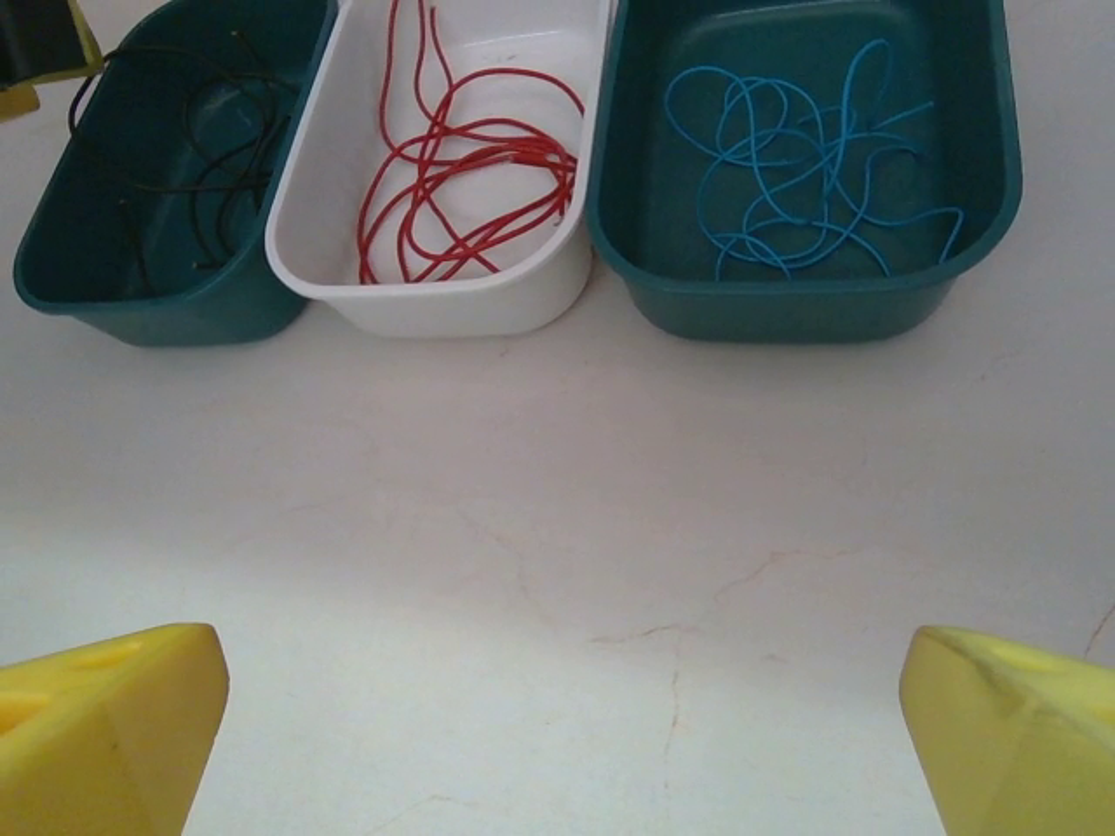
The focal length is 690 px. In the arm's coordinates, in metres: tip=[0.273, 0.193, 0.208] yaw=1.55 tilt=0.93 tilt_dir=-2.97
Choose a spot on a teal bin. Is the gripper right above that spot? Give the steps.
Teal bin: pixel (804, 42)
Spot straight below the gripper: (680, 712)
Gap right in the picture ~ 0.092 m
Gap up in the picture ~ 0.341 m
Picture right, in the arm's axes = (cos(yaw), sin(yaw)) = (cos(1.55), sin(1.55)) = (0.021, 1.000)
Picture up, in the arm's axes = (-sin(yaw), cos(yaw)) = (-1.000, 0.021)
Move = gap right * picture right + gap up * picture up = 0.092 * (0.021, 1.000) + 0.341 * (-1.000, 0.021) = (-0.339, 0.099) m
New position = tip + move = (0.273, 0.193) + (-0.339, 0.099) = (-0.066, 0.292) m
Length of the move = sqrt((-0.339)**2 + 0.099**2) = 0.353 m
Lined up (within 0.02 m)? 0.353 >= 0.02, so no
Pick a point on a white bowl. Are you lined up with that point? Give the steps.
White bowl: pixel (551, 35)
Spot straight below the gripper: (680, 712)
Gap right in the picture ~ -0.053 m
Gap up in the picture ~ 0.390 m
Picture right, in the arm's axes = (cos(yaw), sin(yaw)) = (cos(1.55), sin(1.55)) = (0.021, 1.000)
Picture up, in the arm's axes = (-sin(yaw), cos(yaw)) = (-1.000, 0.021)
Move = gap right * picture right + gap up * picture up = -0.053 * (0.021, 1.000) + 0.390 * (-1.000, 0.021) = (-0.391, -0.045) m
New position = tip + move = (0.273, 0.193) + (-0.391, -0.045) = (-0.118, 0.148) m
Length of the move = sqrt((-0.391)**2 + (-0.045)**2) = 0.394 m
Lined up (within 0.02 m)? 0.394 >= 0.02, so no
